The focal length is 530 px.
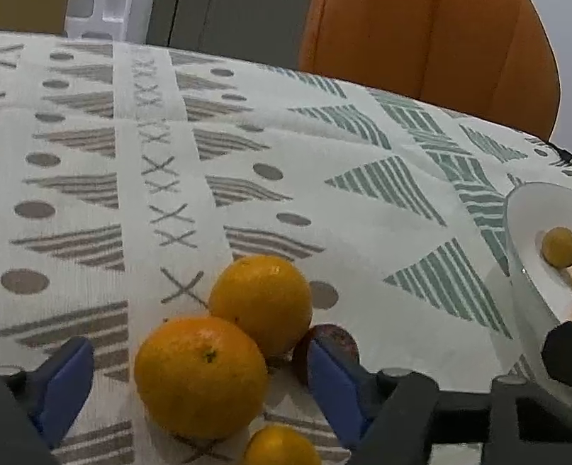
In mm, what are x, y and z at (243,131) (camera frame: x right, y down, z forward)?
(-26, -63, 327)

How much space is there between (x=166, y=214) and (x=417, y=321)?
12.9cm

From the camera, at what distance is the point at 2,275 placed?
0.181m

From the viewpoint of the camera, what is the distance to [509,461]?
0.068 m

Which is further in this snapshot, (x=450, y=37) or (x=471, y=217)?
(x=450, y=37)

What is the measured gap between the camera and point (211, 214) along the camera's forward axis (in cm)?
25.1

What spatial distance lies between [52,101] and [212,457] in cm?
24.1

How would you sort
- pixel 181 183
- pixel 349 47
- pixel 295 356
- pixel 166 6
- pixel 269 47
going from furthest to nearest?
1. pixel 269 47
2. pixel 166 6
3. pixel 349 47
4. pixel 181 183
5. pixel 295 356

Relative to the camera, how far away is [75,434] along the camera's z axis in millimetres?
151

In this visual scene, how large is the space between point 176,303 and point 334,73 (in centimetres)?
48.5

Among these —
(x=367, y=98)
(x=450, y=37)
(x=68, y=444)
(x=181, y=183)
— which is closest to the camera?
(x=68, y=444)

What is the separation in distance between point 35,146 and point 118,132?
0.168ft

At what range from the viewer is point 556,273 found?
0.314 m

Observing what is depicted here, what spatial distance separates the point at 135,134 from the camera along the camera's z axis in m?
0.294

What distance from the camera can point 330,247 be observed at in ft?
0.853

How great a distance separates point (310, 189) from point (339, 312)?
0.304 ft

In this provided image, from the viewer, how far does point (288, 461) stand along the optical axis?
152 millimetres

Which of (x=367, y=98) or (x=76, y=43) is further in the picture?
(x=367, y=98)

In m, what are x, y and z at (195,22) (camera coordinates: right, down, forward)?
(-0.267, -0.652, 1.527)

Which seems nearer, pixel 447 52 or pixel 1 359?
pixel 1 359

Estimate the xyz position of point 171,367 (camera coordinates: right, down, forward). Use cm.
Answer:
(-3.3, 4.0, 15.1)

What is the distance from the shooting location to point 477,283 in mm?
281

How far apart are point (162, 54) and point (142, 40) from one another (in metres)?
1.255
